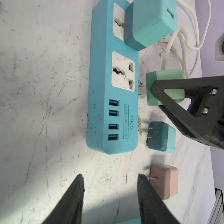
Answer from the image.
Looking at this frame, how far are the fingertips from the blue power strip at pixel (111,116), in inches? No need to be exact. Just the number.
2
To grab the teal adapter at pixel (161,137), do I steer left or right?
right
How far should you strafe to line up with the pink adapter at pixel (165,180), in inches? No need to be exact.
3 to the right
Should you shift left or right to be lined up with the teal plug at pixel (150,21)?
right
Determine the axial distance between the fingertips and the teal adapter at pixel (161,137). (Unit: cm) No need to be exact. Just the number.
9
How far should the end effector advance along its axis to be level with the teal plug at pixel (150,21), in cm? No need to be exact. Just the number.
7
